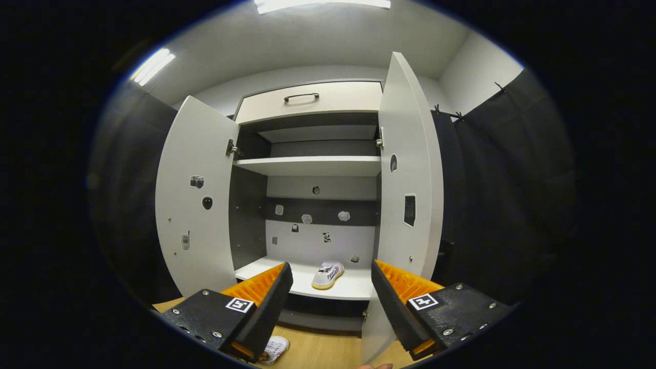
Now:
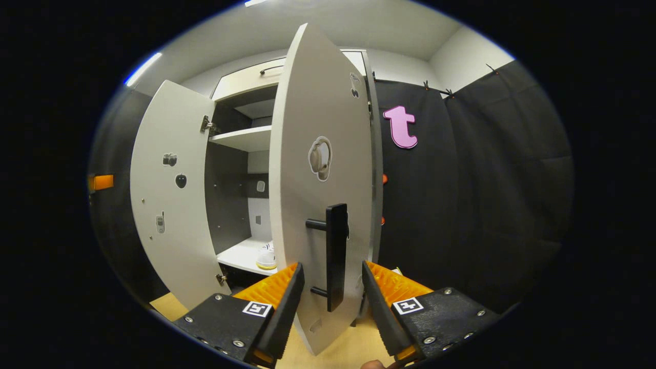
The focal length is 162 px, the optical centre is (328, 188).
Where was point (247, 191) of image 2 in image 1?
[265, 214]
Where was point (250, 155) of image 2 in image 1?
[269, 179]
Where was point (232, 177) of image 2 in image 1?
[253, 199]
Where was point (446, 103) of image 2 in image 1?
[456, 127]
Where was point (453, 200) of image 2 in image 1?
[459, 223]
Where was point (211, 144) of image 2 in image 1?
[236, 168]
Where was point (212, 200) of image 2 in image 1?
[234, 220]
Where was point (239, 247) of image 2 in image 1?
[255, 265]
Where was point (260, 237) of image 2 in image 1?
[275, 256]
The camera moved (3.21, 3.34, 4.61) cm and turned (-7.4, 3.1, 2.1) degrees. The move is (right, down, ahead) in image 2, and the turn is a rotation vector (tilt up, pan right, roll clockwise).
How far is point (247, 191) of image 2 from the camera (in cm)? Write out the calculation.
Same point in image 1: (265, 214)
Lens distortion: too large to triangulate
Depth ≈ 62.5 cm
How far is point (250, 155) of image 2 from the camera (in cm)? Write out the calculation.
Same point in image 1: (269, 179)
Lens distortion: too large to triangulate
Depth ≈ 61.9 cm
